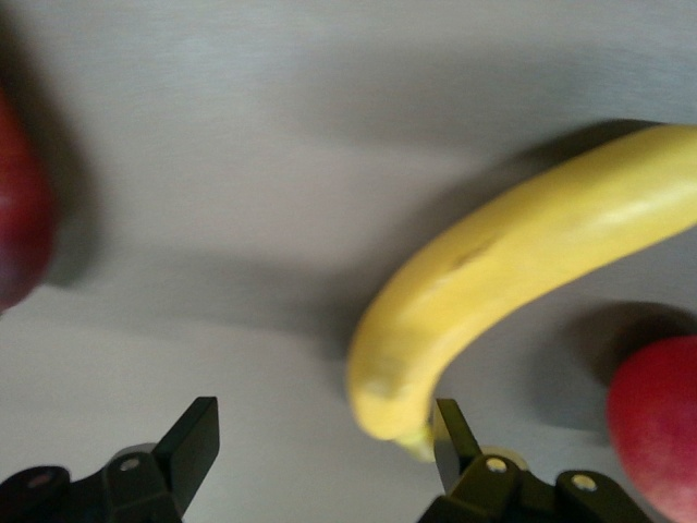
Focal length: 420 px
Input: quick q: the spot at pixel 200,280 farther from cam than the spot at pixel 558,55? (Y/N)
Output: Y.
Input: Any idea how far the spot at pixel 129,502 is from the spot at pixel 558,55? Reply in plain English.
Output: As the crow flies, the spot at pixel 129,502 to the spot at pixel 558,55 is 7.4 inches.
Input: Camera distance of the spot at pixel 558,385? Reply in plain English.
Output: Judging by eye, the spot at pixel 558,385 is 8.4 inches from the camera.
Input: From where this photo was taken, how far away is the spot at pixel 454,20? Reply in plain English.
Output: The depth of the spot at pixel 454,20 is 5.9 inches.
